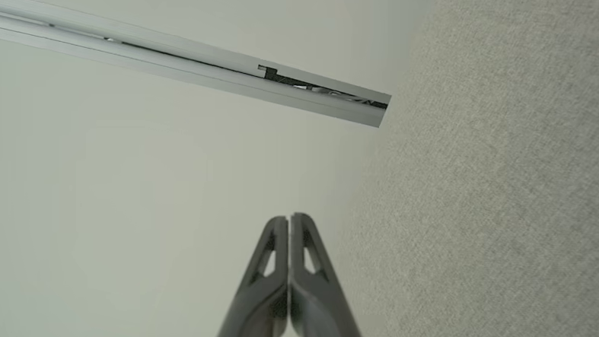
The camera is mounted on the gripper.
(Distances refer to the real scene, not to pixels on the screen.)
The Euclidean distance from point x=48, y=230 to point x=524, y=55 measures eight hundred eighty-two millimetres.
The Euclidean distance from point x=158, y=141 to point x=530, y=218 measures six hundred fifty-nine millimetres.
The Euclidean distance from point x=211, y=126 to point x=310, y=198 measures two hundred fifty millimetres.
Point x=158, y=141 lies at roughly seven hundred eleven millimetres from the camera.
Along the camera's viewing axis, point x=211, y=126 is seven hundred nine millimetres out.
The camera's distance to point x=524, y=55 comes out to two hundred nine millimetres.
